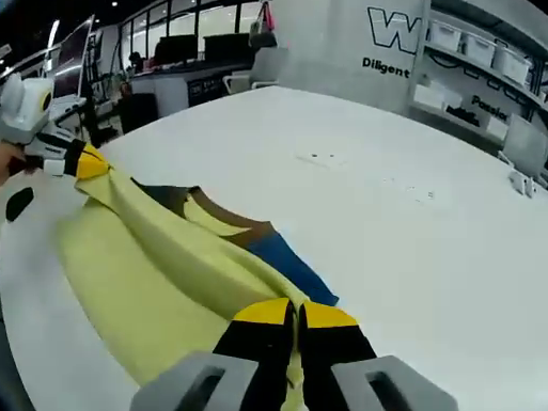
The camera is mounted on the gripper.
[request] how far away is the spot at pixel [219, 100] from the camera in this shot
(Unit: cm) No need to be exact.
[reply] approx. 72 cm
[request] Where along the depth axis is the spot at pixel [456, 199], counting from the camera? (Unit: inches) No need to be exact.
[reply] approx. 13 in
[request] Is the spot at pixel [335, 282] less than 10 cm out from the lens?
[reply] no
